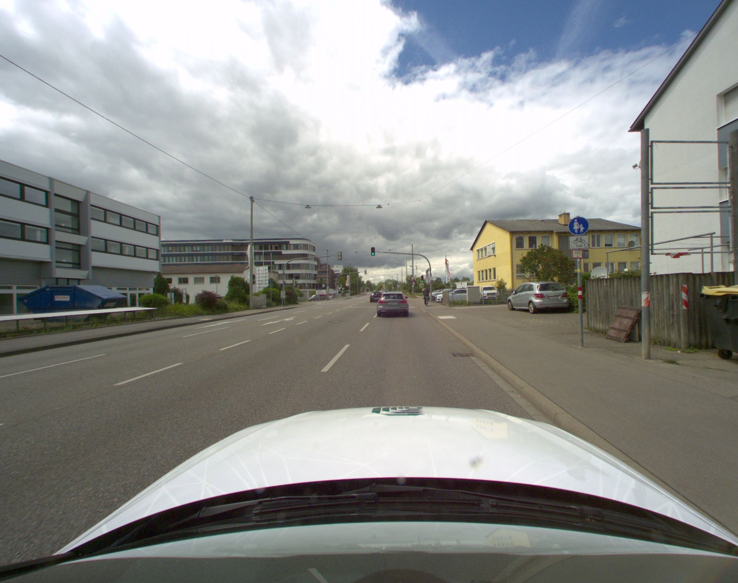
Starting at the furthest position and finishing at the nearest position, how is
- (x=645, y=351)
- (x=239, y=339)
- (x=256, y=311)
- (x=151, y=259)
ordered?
(x=151, y=259) > (x=256, y=311) > (x=239, y=339) > (x=645, y=351)

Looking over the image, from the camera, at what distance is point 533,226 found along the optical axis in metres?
37.0

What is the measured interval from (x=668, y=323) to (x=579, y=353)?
2158mm

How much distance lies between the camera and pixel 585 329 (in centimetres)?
907

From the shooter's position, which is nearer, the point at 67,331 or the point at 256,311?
the point at 67,331

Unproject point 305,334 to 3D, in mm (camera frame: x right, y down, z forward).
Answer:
(-2271, 1557, 11610)

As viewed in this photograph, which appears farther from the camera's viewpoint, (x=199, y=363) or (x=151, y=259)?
(x=151, y=259)

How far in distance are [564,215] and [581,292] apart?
121 ft

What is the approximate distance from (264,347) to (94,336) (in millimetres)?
8761

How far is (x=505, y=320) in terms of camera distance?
13188 mm

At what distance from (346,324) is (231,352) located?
735 cm

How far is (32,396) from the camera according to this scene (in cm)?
534

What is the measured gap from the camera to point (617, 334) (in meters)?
7.26

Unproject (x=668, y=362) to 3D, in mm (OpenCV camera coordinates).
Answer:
(5435, 1274, 5210)

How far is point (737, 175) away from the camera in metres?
5.35

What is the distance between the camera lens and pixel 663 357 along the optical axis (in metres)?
5.63

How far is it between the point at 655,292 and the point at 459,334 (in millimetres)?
5060

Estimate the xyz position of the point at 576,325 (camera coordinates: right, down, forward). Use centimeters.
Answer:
(704, 114, 996)

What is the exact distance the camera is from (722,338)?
4928 mm

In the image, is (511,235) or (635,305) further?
(511,235)

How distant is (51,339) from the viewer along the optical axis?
12.4 m

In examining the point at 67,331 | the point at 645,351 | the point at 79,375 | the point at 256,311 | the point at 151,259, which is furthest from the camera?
the point at 151,259

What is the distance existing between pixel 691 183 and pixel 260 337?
12.0 m
